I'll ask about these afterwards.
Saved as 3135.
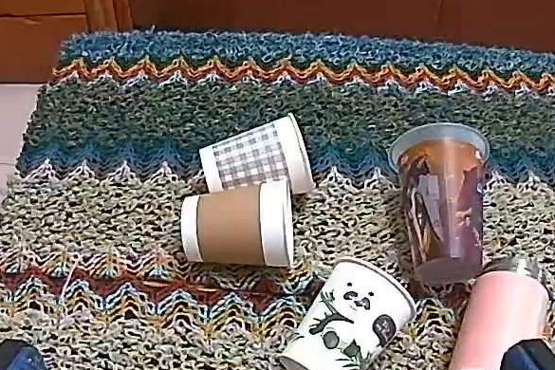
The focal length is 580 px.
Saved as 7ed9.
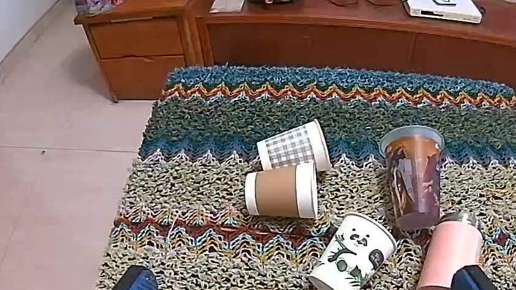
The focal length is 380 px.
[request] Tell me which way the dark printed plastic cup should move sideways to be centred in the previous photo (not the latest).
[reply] Left.
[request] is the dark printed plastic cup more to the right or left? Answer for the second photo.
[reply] Right.
